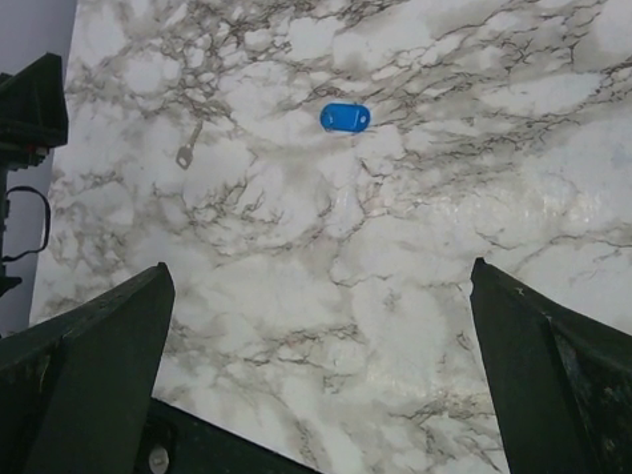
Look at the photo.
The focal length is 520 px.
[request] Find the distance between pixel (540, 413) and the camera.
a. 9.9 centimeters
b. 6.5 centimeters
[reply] a
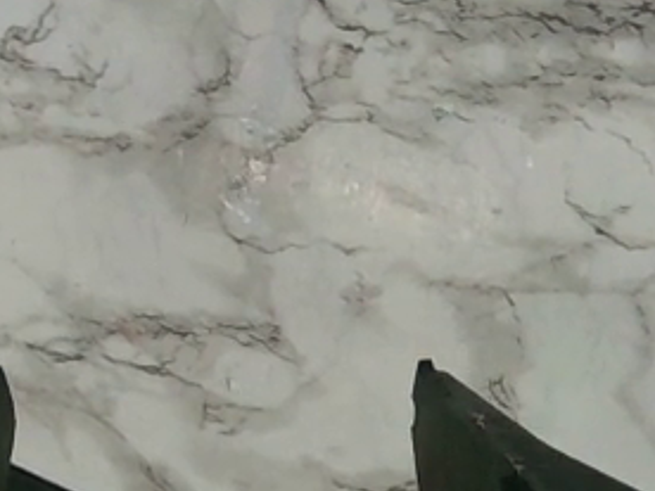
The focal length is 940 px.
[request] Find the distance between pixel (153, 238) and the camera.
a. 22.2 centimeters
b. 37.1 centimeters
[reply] b
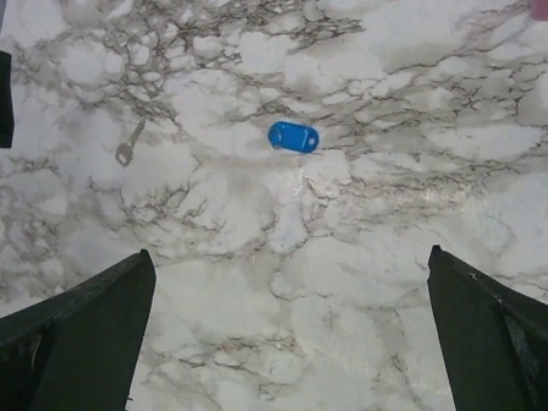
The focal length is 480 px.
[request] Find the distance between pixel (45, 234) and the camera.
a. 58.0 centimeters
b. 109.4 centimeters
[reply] a
